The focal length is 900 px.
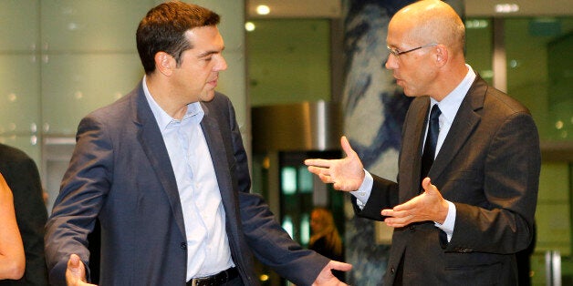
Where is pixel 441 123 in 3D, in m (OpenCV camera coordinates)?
(0.62, -0.08, 3.60)

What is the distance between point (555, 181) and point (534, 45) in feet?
6.14

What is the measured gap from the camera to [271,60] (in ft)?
36.0

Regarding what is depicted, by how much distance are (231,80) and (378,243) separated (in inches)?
116

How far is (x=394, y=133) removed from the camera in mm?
6984

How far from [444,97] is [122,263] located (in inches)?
55.7

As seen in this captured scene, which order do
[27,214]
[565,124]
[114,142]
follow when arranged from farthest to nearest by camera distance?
[565,124] > [27,214] > [114,142]

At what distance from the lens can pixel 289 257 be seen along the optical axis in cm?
345

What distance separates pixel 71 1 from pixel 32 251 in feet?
18.7

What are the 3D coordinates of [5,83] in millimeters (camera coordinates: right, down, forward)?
(-2947, -626, 9398)

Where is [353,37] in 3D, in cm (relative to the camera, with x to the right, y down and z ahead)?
(54, -84, 719)

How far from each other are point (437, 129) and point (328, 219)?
6.38 meters

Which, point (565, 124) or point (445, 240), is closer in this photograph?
point (445, 240)

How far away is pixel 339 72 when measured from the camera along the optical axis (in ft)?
36.2

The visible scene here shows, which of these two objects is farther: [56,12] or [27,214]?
[56,12]

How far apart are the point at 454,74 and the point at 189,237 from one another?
1238mm

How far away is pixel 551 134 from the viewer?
11359 mm

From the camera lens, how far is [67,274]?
2.86 m

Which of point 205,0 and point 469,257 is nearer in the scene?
point 469,257

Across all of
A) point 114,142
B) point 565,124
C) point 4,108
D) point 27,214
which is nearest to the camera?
point 114,142

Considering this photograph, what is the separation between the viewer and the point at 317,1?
10.2m

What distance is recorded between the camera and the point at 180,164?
131 inches

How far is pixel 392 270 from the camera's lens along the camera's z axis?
11.9 feet
